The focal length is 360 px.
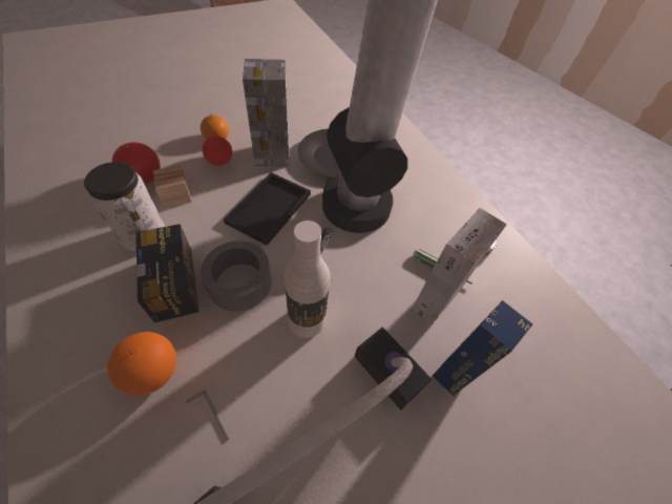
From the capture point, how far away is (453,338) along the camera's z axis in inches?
23.10

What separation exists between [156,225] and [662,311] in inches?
82.97

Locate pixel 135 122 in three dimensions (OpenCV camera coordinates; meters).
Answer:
(-0.463, -0.300, 0.841)

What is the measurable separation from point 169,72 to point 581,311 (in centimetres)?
109.8

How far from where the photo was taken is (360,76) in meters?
0.50

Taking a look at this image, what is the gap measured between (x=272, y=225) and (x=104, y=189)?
0.896 ft

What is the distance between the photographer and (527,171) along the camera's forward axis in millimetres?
2167

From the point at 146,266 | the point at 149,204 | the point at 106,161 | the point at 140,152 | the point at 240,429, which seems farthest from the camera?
the point at 106,161

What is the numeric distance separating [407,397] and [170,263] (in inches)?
15.47

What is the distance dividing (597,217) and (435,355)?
1.94 metres

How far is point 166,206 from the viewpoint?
0.70 metres

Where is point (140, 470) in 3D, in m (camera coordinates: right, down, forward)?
(-0.245, 0.274, 0.455)

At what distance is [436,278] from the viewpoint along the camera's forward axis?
1.684 ft

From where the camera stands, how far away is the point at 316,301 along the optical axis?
0.48m

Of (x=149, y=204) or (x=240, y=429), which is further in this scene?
(x=149, y=204)

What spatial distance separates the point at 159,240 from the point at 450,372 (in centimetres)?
47.6

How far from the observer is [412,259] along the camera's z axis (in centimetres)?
67.1

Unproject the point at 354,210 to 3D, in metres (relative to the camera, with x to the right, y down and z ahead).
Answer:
(0.035, -0.078, 0.684)

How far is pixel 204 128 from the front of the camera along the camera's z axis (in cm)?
77.8

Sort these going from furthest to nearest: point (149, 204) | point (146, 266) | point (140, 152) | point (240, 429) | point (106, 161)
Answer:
point (106, 161) > point (140, 152) > point (149, 204) > point (146, 266) > point (240, 429)

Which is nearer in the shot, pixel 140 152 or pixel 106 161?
pixel 140 152

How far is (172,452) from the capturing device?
0.47 meters

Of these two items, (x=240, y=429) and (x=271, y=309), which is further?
(x=271, y=309)
